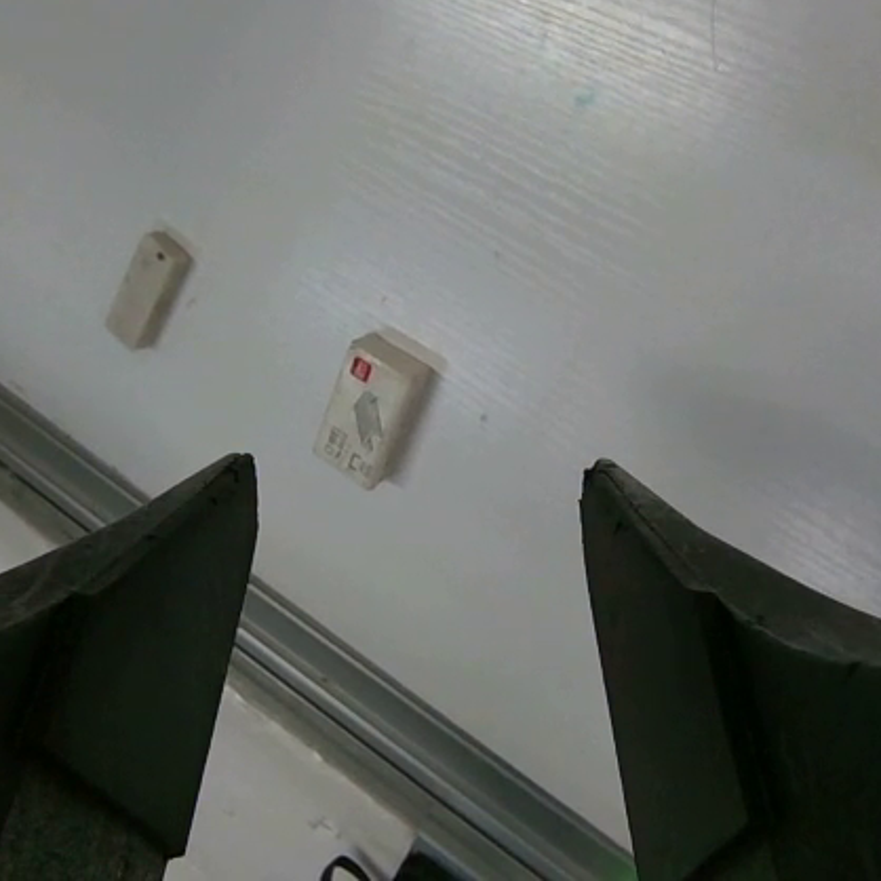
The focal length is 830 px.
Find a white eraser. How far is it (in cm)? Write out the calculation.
Position in the image: (384, 380)
Edges: (345, 475), (397, 346)
Span in the image = √((397 - 345)² + (475 - 346)²) = 139 px
Actual span ≈ 5.7 cm
Distance = focal length × actual span / span in the image = 830 × 5.7 / 139 = 34.0 cm
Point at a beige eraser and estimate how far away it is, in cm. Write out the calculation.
Position in the image: (161, 264)
Edges: (122, 279), (173, 301)
Span in the image = √((173 - 122)² + (301 - 279)²) = 56 px
Actual span ≈ 2.5 cm
Distance = focal length × actual span / span in the image = 830 × 2.5 / 56 = 37.1 cm
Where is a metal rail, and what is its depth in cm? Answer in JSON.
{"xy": [487, 823], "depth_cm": 36.9}
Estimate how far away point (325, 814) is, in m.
0.404
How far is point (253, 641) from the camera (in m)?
0.409
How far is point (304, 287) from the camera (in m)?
0.338
